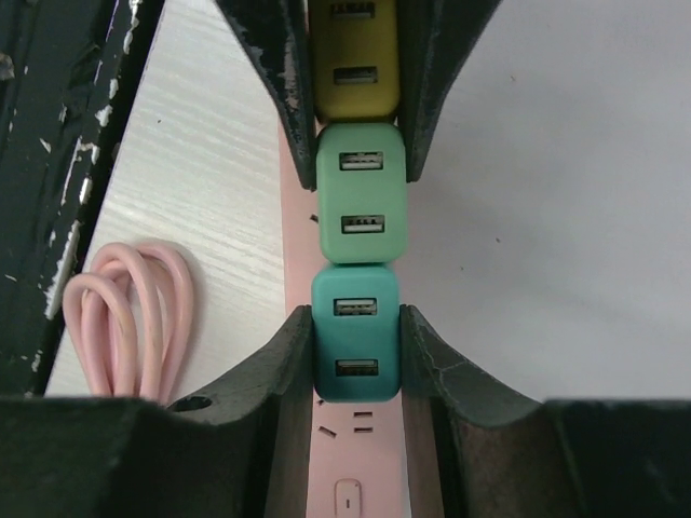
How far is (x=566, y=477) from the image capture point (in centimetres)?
3.1

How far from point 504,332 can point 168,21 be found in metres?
0.202

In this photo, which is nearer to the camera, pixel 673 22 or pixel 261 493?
pixel 261 493

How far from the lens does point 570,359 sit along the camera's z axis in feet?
0.707

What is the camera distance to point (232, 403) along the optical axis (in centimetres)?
7.4

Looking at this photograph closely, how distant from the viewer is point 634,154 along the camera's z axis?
203 millimetres

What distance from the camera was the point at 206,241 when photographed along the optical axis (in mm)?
212

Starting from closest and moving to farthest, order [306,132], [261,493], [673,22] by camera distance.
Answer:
[261,493]
[306,132]
[673,22]

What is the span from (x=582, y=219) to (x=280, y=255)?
0.452 ft

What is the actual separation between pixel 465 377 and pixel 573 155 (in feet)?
0.515

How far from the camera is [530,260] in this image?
21.0 centimetres

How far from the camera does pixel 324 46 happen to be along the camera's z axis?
0.425 ft

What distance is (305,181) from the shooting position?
14.3 centimetres

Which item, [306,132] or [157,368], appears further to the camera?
[157,368]

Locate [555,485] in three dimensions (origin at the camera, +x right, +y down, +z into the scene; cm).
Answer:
(1.5, 1.6, 3.2)

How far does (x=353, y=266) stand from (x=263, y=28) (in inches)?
2.65

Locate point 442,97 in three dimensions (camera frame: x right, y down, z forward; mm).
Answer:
(24, -41, 117)

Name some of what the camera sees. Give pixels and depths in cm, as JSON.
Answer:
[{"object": "green plug", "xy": [361, 193], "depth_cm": 13.2}, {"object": "teal plug", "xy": [355, 335], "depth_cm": 13.4}]
